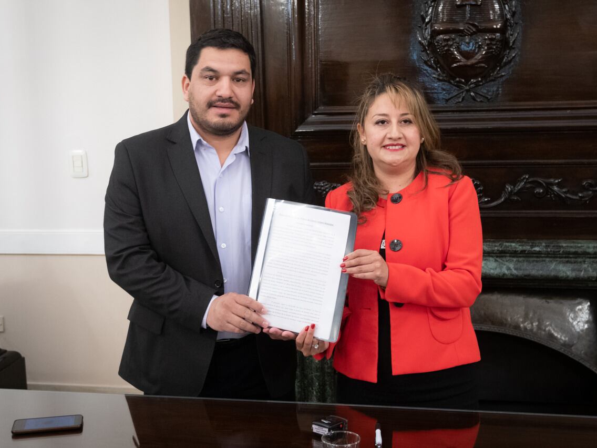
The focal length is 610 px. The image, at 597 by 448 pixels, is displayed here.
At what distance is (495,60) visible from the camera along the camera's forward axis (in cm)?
243

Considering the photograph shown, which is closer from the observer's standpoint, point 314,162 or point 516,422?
point 516,422

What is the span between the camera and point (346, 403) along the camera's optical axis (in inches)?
68.9

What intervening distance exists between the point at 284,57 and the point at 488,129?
888mm

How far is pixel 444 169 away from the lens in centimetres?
171

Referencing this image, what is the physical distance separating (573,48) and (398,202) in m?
1.26

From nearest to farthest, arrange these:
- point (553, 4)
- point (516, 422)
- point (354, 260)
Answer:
point (516, 422), point (354, 260), point (553, 4)

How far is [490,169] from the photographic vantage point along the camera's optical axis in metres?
2.50

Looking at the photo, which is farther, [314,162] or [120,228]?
[314,162]

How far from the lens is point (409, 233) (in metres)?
1.64

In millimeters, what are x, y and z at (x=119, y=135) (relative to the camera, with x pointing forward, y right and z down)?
(2871, -845, -415)

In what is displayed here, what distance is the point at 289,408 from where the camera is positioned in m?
1.33

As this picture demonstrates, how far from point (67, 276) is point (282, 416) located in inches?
83.2

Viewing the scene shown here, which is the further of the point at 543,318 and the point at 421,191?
the point at 543,318

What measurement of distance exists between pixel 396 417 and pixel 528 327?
1431 millimetres

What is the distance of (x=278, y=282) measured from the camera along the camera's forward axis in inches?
61.8

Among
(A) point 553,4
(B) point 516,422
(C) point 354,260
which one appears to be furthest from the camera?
(A) point 553,4

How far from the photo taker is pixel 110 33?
2.79 m

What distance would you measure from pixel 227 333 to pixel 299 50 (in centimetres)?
131

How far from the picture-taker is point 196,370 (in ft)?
5.71

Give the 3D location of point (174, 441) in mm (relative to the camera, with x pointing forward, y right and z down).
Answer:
(1188, -241, 425)

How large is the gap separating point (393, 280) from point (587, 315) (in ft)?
4.45

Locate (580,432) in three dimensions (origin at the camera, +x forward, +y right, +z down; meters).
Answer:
(1.21, 0.56, 0.41)
